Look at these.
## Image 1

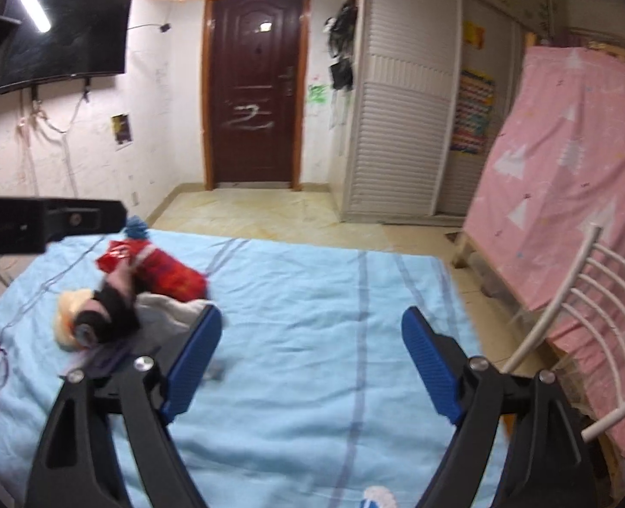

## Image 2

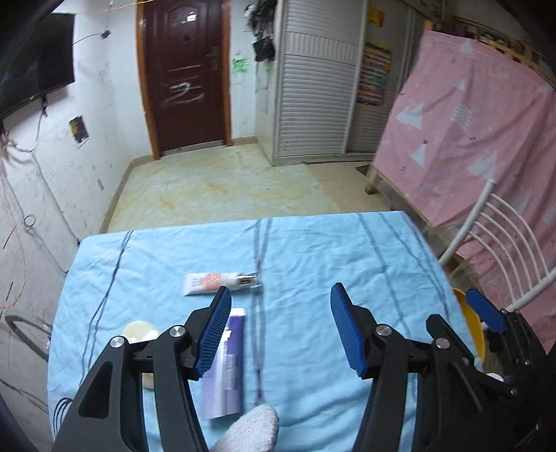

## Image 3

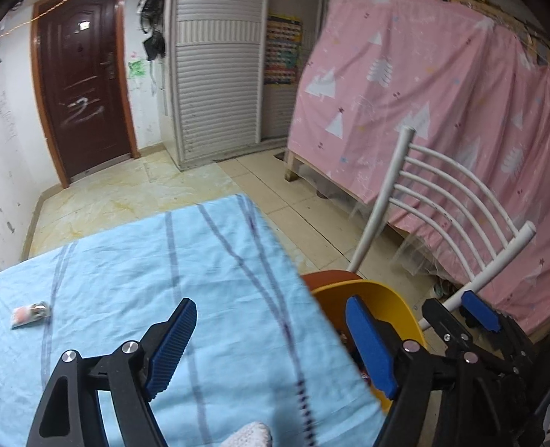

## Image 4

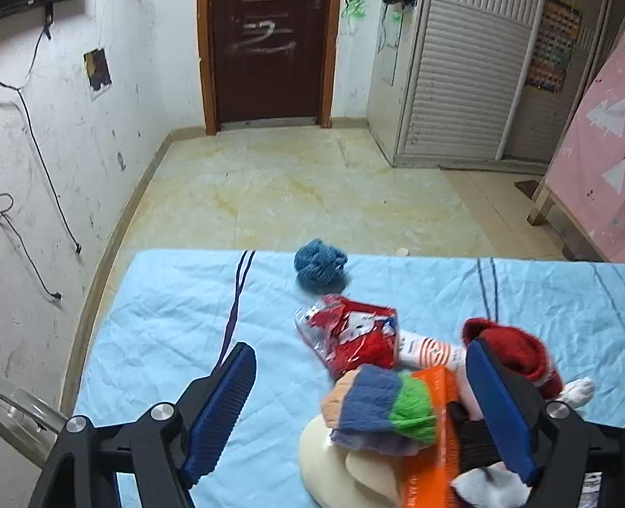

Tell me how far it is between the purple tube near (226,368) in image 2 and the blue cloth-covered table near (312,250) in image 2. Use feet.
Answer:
About 0.6 ft.
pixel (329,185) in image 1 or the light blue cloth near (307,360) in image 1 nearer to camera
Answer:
The light blue cloth near (307,360) in image 1.
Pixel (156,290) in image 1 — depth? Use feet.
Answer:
About 0.6 ft.
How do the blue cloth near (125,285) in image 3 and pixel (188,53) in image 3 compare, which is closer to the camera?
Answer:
The blue cloth near (125,285) in image 3.
